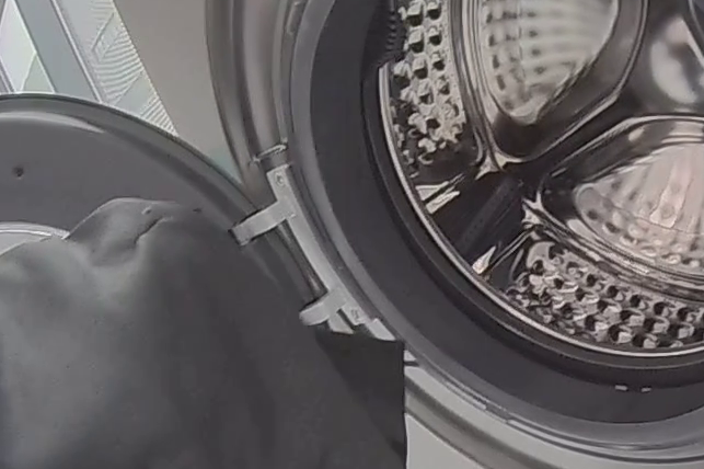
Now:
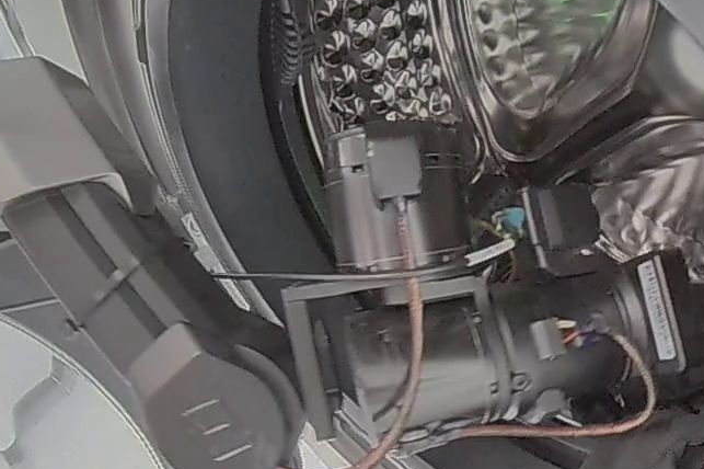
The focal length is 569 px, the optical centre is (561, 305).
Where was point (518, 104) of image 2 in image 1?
[519, 114]
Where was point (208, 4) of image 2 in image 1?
out of view
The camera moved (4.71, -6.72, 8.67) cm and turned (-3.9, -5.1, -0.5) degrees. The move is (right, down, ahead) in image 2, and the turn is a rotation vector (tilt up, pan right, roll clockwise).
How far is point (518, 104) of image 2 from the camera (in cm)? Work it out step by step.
Match in image 1: (519, 114)
Lens distortion: too large to triangulate
Depth ~ 50.3 cm
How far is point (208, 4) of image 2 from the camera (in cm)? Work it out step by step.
Match in image 1: out of view, so can't triangulate
Depth ~ 17.0 cm
